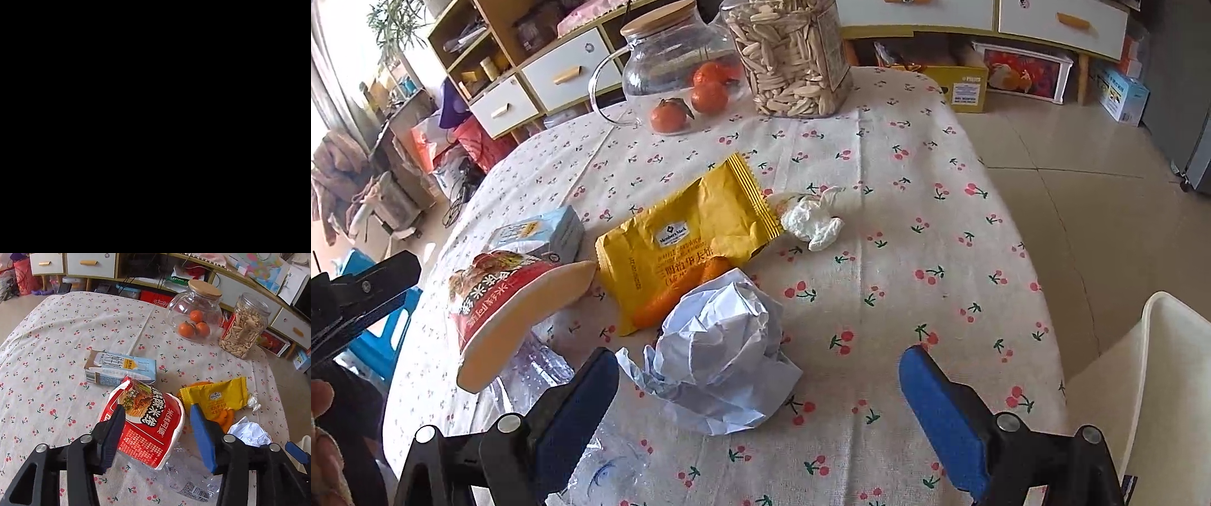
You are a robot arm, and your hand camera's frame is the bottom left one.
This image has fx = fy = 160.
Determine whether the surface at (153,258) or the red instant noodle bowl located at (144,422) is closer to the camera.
red instant noodle bowl located at (144,422)

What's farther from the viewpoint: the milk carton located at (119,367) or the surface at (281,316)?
surface at (281,316)

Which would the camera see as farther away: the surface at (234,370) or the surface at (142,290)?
surface at (142,290)

